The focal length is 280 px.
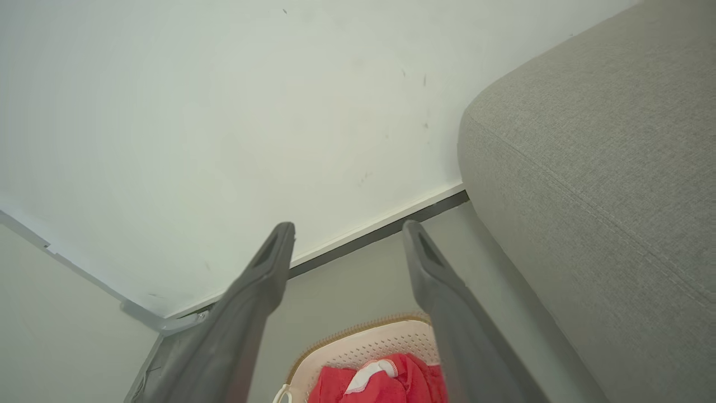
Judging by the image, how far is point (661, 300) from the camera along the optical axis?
177 mm

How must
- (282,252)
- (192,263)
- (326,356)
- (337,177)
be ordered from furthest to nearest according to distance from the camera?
1. (192,263)
2. (337,177)
3. (326,356)
4. (282,252)

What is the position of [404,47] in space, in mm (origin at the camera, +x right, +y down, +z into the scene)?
(86, -336, 523)

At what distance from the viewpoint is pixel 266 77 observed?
54.5 cm

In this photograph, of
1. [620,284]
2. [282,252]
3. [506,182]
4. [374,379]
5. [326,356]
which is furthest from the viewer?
[326,356]

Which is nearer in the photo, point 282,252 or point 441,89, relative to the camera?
point 282,252

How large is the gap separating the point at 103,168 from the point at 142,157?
115mm

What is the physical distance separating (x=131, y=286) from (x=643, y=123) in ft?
4.064

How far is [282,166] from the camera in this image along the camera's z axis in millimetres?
658

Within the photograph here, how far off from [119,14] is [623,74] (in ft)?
2.547

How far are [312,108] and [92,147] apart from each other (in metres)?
0.530

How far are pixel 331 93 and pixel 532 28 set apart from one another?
408 millimetres

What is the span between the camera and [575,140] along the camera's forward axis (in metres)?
0.267

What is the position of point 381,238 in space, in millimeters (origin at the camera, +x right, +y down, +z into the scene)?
(62, 51, 801)

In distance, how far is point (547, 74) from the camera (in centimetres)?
35.3

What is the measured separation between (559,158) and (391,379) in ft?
1.247

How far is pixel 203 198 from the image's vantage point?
2.298ft

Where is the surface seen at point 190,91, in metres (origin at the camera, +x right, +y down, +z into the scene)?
(-0.351, -0.268, 0.553)

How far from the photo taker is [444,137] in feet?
2.078

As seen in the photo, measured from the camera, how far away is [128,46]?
0.499 meters

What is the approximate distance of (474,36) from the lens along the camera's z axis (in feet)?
1.692

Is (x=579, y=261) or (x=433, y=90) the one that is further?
(x=433, y=90)

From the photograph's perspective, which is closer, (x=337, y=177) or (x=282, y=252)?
(x=282, y=252)
